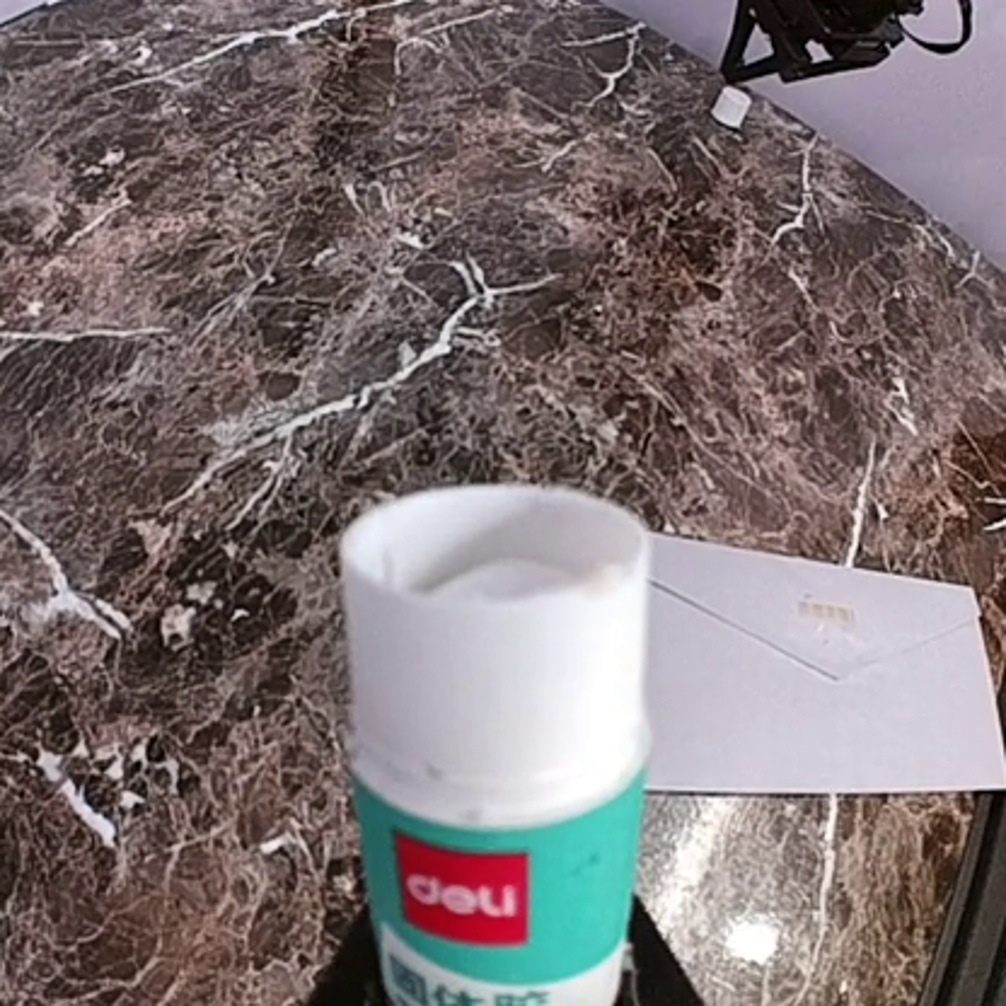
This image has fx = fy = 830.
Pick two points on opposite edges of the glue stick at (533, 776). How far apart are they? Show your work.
True span: about 2.1 cm
Endpoints: (351, 776), (644, 776)
Apparent span = 644 - 351 = 293 px
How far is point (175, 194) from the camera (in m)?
0.374
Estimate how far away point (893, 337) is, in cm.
48.1
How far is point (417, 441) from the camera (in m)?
0.339
